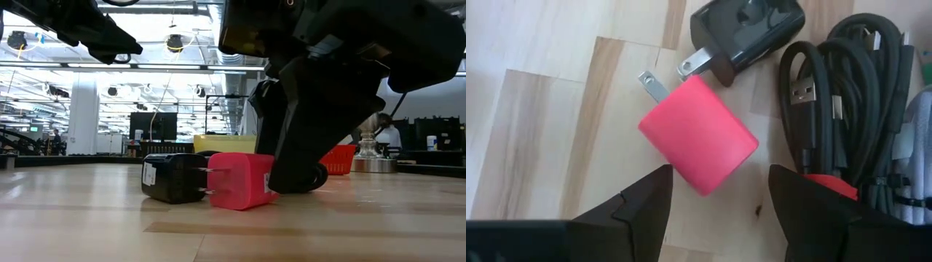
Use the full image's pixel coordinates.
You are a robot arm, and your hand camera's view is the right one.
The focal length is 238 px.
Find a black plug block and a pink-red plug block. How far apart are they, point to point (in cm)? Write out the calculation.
Black plug block: at (746, 29), depth ≈ 9.4 cm
Pink-red plug block: at (699, 135), depth ≈ 9.1 cm
Offset in the image plane ≈ 4.6 cm
Depth offset = 9.4 − 9.1 = 0.3 cm
Total distance = √(offset in the image plane² + depth offset²) = √(4.6² + 0.3²) = 4.6 cm
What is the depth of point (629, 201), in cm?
6.9
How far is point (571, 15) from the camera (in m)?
0.13
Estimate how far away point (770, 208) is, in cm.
12.1
